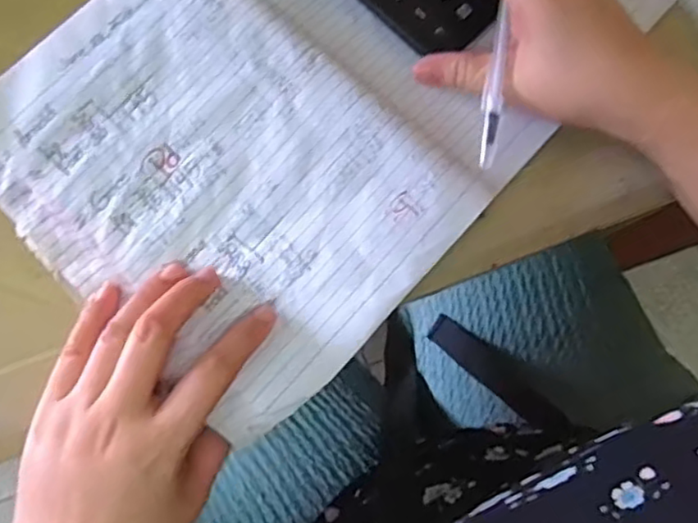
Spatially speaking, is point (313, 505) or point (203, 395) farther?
point (313, 505)

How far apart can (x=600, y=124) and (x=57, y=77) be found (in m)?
0.299

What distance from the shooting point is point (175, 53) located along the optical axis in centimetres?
36.0

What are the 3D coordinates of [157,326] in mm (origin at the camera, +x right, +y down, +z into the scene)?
(-90, 30, 303)

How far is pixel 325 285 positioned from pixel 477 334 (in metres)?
0.233

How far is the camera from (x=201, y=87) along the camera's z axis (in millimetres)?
359

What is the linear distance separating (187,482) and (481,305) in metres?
0.303

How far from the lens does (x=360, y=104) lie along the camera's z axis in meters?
0.361

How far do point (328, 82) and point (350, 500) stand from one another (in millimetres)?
279

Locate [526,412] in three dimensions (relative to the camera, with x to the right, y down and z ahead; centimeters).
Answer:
(12.0, 10.2, 46.2)

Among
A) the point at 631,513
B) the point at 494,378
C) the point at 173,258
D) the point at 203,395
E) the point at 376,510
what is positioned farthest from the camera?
the point at 494,378

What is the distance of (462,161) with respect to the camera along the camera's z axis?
0.372 m

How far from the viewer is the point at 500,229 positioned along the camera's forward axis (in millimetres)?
376

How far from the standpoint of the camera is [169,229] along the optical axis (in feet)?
1.149

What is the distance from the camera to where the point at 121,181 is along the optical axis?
13.79 inches

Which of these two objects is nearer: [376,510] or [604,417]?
[376,510]

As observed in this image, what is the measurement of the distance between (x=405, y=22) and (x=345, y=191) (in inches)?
4.39

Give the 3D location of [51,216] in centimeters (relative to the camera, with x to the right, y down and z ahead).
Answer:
(-16.2, -2.5, 34.7)

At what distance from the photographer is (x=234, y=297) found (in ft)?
1.128

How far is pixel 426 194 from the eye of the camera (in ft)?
1.156

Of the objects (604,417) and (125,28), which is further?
(604,417)

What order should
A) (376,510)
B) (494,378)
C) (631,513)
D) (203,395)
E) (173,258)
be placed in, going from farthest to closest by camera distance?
(494,378) > (376,510) > (173,258) > (203,395) > (631,513)

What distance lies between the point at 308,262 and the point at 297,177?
0.158 feet
